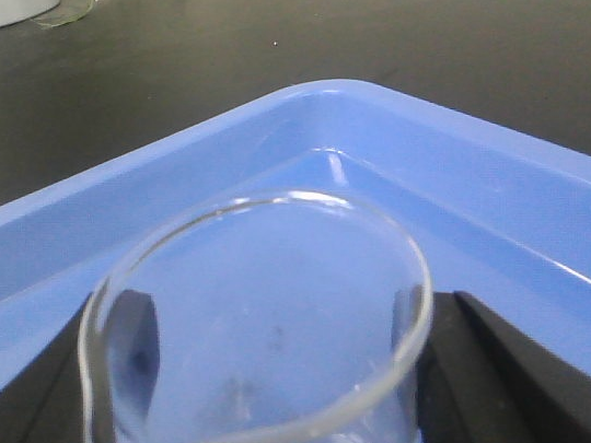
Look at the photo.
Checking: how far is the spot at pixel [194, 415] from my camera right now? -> Approx. 12.7 cm.
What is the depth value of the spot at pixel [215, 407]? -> Approx. 13.4 cm.
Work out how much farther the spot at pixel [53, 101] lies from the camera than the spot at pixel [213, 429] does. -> Approx. 27.5 cm.
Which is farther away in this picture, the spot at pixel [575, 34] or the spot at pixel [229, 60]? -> The spot at pixel [229, 60].
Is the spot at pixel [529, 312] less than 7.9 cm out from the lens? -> No.
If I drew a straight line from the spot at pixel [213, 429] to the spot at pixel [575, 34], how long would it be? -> Approx. 34.1 cm.
